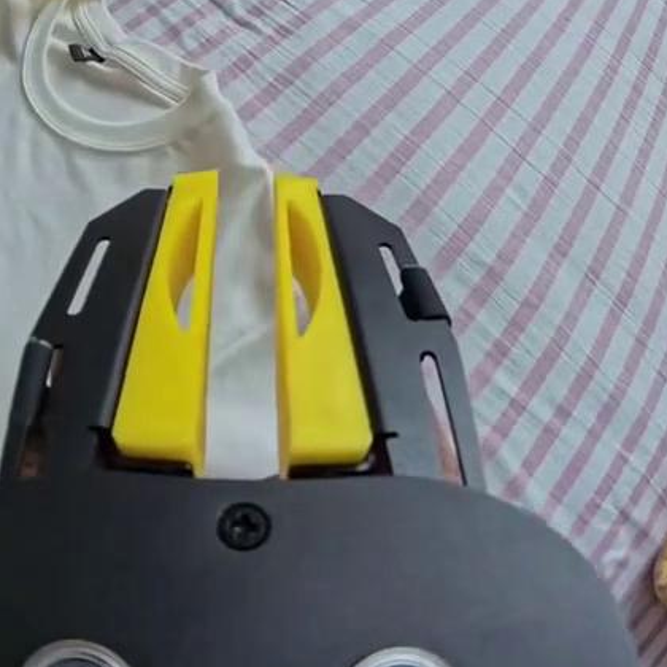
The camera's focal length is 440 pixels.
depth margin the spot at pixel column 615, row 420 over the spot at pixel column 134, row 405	256 millimetres
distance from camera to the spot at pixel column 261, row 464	279 millimetres
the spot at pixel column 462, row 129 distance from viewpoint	322 millimetres
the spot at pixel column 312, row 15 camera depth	308 millimetres
